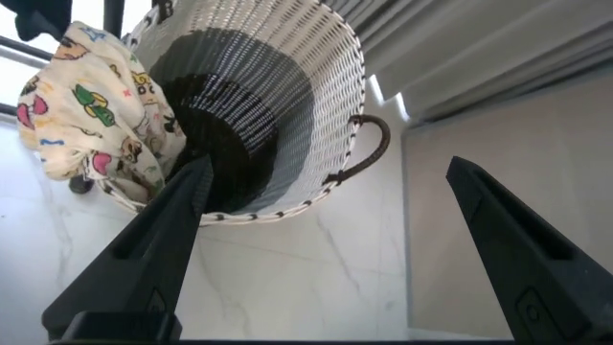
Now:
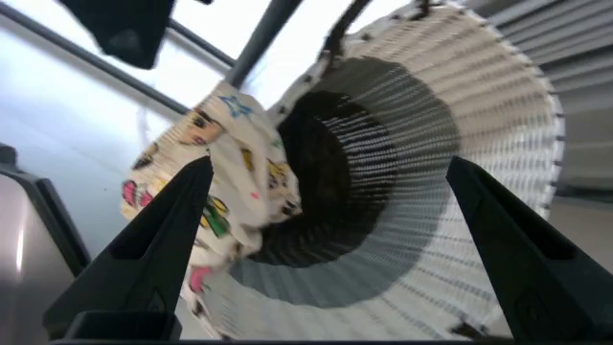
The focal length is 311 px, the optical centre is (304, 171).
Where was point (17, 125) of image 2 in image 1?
out of view
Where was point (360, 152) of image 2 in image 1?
[246, 126]
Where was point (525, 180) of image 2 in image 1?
[352, 83]
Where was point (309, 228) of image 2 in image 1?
[226, 201]
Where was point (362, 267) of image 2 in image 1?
[270, 198]
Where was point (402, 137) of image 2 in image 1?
[272, 97]
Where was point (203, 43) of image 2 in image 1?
hidden
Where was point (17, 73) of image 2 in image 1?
out of view
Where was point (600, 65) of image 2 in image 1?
[392, 12]
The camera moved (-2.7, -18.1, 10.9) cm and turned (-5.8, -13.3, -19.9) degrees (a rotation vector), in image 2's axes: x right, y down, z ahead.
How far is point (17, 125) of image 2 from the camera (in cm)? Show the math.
Match in image 1: out of view, so can't triangulate
Estimated depth ≈ 52.1 cm
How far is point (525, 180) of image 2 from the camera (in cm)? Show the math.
Match in image 1: (352, 83)
Lens distortion: small
With the camera's turn undone = (352, 83) rotated by (5.8, 13.3, 19.9) degrees = (469, 78)
Disparity in y = 78 - 180 = -102 px
Pixels from centre = 78 - 171 = -93 px
Depth = (focal length · move down - pixels from centre · move ahead) / disparity = (311 · (-18.1) - (-93) · 10.9) / (-102) = (-5629.1 - (-1013.7)) / (-102) = -4615.4 / (-102) = 45.2 cm
